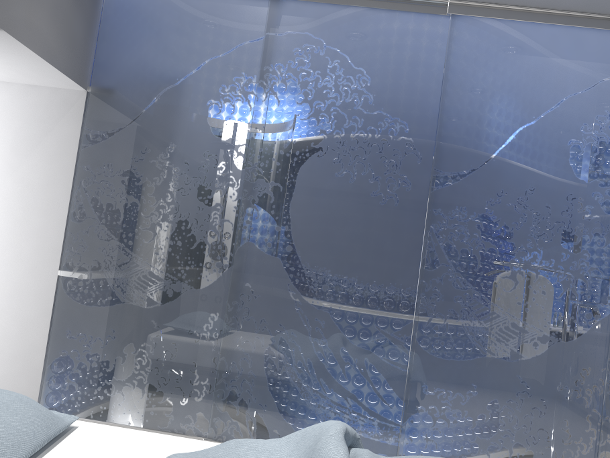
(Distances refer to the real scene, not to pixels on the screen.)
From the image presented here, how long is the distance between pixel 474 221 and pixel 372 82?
3.26 ft

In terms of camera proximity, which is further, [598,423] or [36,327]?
[36,327]

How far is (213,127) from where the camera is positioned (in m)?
3.52

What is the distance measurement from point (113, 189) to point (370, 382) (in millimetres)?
1877

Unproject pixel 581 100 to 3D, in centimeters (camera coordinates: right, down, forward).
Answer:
(156, -72, 337)

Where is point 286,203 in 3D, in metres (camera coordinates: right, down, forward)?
(-0.11, -0.15, 3.45)

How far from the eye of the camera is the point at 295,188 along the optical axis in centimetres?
345

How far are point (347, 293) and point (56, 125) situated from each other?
2.03 metres

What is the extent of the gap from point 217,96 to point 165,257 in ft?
3.30

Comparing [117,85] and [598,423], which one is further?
[117,85]

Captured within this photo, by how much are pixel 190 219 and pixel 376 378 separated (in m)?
1.41

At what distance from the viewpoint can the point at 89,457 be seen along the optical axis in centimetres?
196

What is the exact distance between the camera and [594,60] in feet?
11.1

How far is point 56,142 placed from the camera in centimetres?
360

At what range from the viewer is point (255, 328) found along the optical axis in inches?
135

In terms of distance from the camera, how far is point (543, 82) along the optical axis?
133 inches

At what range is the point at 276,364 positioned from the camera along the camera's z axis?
3.40 m

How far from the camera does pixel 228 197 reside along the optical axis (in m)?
3.50

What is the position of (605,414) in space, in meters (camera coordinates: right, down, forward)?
(1.62, 1.00, 3.25)

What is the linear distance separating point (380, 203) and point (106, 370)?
1.87 m
